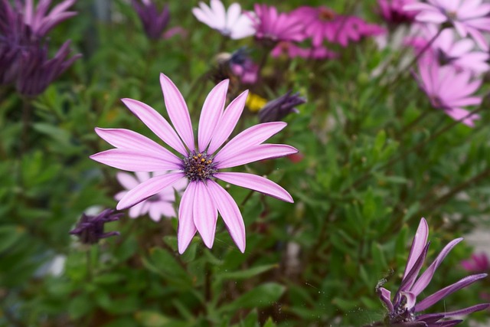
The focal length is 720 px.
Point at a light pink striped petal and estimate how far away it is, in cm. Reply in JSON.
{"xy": [134, 160], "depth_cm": 19.8}
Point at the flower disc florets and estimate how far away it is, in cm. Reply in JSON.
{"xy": [199, 166], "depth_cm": 22.0}
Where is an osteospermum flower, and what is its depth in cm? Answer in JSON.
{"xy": [196, 160], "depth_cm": 22.0}
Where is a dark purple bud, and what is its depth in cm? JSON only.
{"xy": [95, 227], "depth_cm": 23.2}
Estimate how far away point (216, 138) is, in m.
0.22
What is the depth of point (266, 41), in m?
0.28
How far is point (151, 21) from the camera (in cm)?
32.1
